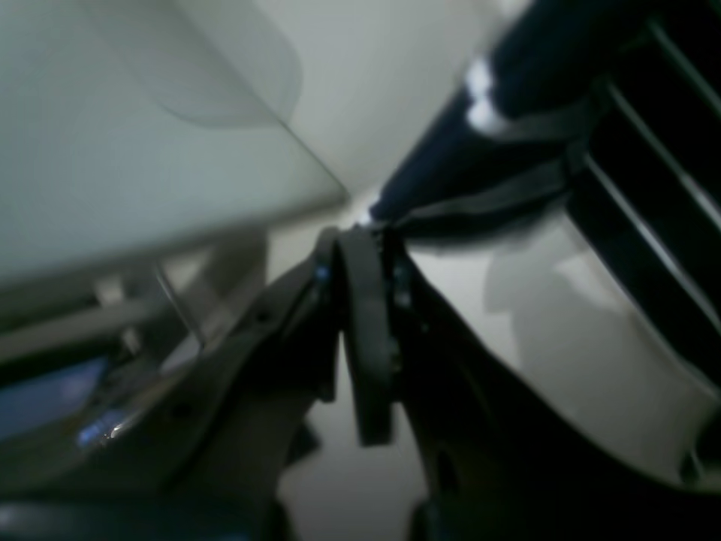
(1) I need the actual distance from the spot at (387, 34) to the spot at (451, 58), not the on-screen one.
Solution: 5 centimeters
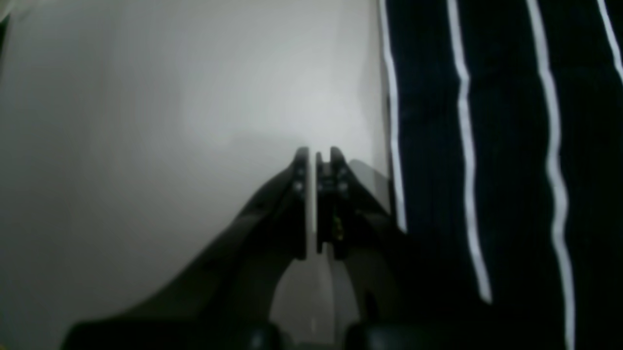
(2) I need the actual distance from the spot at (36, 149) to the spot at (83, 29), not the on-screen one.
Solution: 12 centimeters
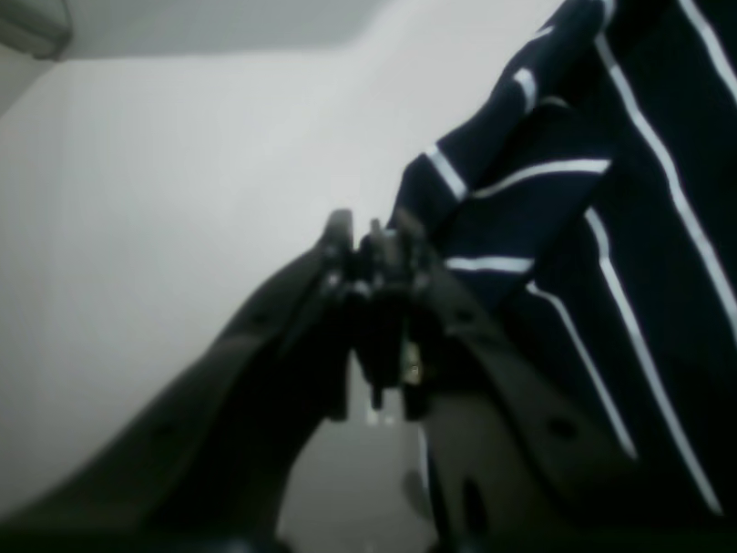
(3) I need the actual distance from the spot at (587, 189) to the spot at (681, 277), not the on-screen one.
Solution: 4 centimeters
